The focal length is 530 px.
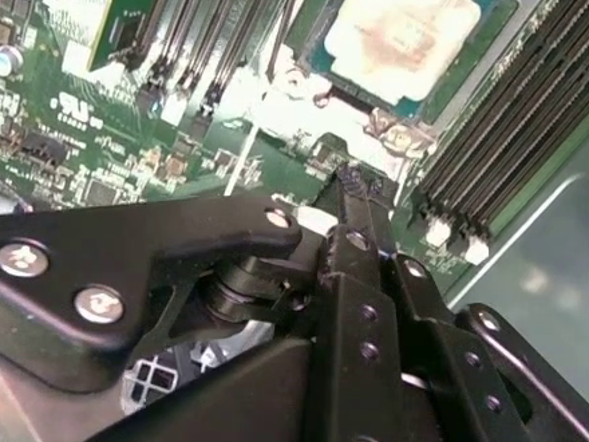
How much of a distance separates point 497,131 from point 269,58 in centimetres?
9.2

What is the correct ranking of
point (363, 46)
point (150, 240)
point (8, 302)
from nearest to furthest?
1. point (8, 302)
2. point (150, 240)
3. point (363, 46)

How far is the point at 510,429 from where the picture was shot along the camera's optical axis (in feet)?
0.26

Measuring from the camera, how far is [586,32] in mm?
184

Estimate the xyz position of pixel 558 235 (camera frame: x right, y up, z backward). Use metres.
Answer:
(0.104, -0.005, -0.204)

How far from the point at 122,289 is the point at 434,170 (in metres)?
0.17

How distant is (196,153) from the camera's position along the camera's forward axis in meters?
0.22

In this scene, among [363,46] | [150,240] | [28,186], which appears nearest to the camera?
[150,240]

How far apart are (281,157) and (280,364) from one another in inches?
5.80

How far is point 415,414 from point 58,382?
0.173 ft

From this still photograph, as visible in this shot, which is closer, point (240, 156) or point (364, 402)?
point (364, 402)

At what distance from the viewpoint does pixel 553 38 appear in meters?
0.19

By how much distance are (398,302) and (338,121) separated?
0.10 m

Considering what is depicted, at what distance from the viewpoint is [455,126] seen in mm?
207

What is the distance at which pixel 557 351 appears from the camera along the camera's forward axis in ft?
0.59

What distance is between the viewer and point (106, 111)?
0.21m

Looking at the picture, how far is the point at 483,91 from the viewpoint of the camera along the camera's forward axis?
7.88 inches

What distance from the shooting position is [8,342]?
0.07 meters

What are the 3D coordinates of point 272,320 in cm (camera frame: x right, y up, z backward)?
(-0.5, -2.2, -11.5)

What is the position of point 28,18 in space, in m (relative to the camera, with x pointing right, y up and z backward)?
(-0.094, 0.072, -0.192)

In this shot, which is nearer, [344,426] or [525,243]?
[344,426]

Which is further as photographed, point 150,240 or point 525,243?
point 525,243
